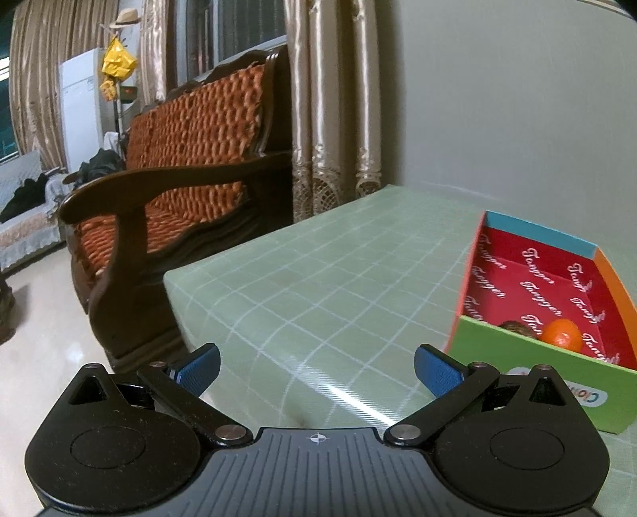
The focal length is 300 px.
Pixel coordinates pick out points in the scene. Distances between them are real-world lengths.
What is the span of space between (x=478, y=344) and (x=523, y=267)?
0.237m

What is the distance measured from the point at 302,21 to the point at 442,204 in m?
0.526

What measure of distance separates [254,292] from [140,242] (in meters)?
0.407

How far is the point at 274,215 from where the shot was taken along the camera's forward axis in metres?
0.796

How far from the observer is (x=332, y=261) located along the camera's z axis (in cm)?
33.0

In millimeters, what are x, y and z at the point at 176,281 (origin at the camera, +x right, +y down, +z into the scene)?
(-156, 8, 304)

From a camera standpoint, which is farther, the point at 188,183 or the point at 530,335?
the point at 188,183

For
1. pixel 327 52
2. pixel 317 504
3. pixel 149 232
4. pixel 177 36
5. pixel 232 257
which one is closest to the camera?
pixel 317 504

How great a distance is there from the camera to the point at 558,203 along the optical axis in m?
0.452

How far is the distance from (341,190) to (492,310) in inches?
19.97

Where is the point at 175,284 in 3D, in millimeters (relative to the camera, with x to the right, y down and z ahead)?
(-155, 11, 300)

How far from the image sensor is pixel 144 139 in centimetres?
133.5

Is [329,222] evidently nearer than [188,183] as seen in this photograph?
Yes

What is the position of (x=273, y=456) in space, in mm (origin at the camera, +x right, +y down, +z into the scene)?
(-9, 38, 53)

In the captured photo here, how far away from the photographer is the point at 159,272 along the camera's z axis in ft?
1.933

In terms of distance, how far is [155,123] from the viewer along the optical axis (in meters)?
1.229

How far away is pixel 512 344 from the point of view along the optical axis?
136 millimetres

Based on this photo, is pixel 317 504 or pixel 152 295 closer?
pixel 317 504

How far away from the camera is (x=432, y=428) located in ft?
0.199

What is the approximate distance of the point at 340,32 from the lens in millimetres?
514

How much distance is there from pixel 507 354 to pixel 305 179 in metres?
0.614

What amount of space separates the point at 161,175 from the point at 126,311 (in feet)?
0.967

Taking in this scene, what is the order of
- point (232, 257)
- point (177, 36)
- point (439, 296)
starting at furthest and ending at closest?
point (177, 36), point (232, 257), point (439, 296)
